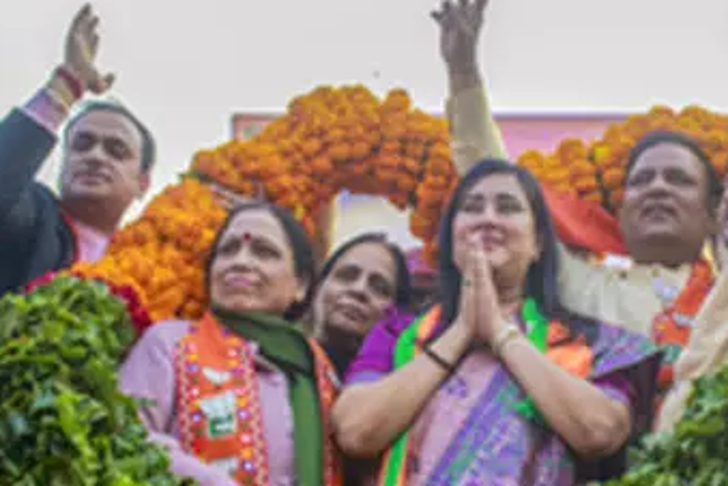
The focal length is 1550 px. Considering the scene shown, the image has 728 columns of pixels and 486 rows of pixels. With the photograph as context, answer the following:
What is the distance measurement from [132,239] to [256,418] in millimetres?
1292

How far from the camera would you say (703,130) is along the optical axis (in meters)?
6.03

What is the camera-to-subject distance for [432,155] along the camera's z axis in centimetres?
630

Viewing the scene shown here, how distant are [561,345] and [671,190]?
1050 mm

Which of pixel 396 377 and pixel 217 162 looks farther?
pixel 217 162

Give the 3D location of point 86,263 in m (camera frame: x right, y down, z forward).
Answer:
(-0.93, 0.07, 5.29)

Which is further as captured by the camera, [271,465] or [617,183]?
[617,183]

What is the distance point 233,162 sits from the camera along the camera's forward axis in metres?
6.24

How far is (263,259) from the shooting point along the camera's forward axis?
5.13 m

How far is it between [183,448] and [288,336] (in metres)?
0.55

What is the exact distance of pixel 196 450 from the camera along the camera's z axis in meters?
4.59

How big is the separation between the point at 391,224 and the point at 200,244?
3563 millimetres

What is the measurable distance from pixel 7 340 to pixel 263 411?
776 mm

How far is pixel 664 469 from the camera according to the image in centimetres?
421

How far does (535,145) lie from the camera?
1105cm

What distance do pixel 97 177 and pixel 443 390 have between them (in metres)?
1.69

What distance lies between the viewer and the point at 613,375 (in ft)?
15.6

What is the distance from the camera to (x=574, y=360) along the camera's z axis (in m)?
4.76

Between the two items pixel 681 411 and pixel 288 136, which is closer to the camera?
pixel 681 411

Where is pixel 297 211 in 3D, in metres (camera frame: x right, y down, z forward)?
(-0.26, -0.12, 6.15)

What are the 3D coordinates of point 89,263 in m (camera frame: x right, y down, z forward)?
(-0.93, 0.07, 5.31)
